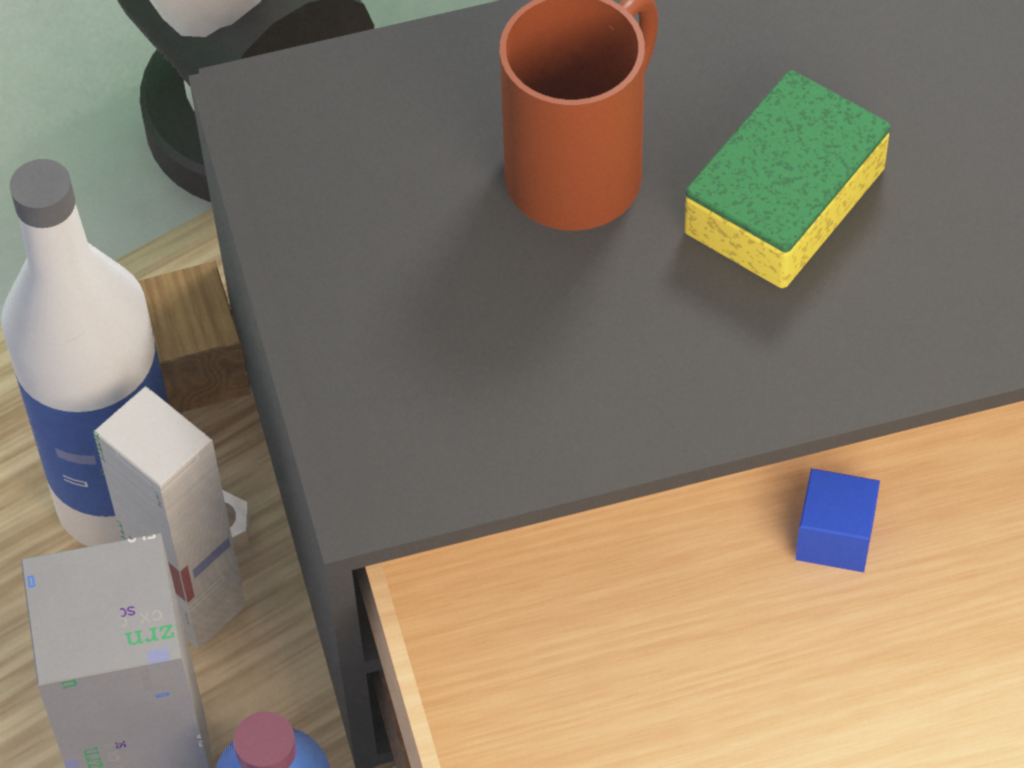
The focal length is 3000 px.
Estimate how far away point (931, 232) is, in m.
1.535
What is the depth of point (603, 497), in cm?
145.9
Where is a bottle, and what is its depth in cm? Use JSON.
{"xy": [73, 346], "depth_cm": 154.3}
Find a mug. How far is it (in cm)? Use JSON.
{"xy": [581, 139], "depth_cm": 147.6}
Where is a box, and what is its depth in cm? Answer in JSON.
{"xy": [115, 657], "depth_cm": 144.7}
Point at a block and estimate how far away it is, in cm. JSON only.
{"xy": [195, 337], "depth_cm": 171.9}
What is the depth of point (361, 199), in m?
1.554
